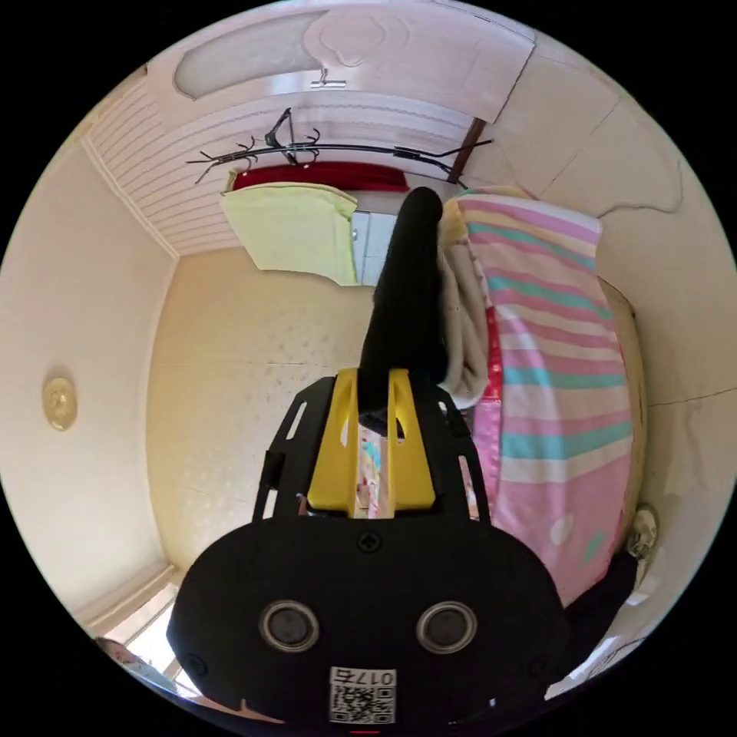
From where the picture was taken, the spot at column 306, row 381 is about 1.5 meters away.
The estimated distance from the spot at column 262, row 445 to the spot at column 306, row 381 is 0.6 meters.
The distance between the lens and the spot at column 262, row 445 is 1.4 meters.
Along the camera's viewing axis, the spot at column 272, row 427 is 1.5 meters out.
